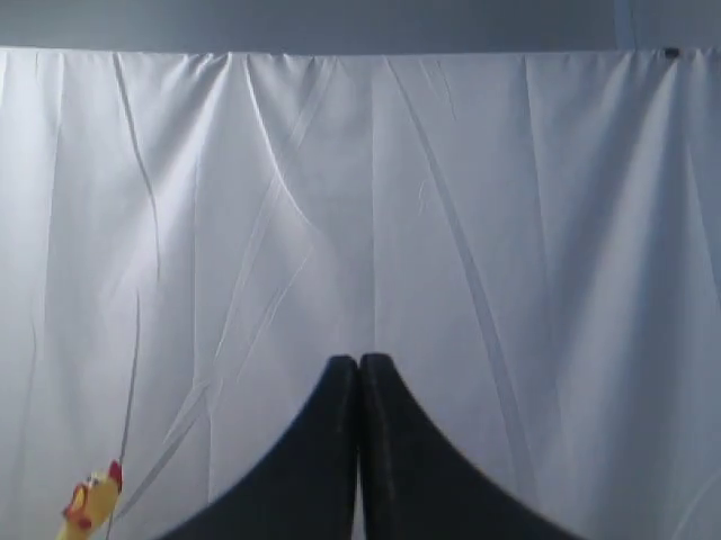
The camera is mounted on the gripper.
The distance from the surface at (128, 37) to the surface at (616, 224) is 89.7 cm.
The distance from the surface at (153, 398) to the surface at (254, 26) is 66.3 cm.
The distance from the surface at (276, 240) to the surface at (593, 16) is 67.6 cm.
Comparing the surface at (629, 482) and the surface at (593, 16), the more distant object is the surface at (593, 16).
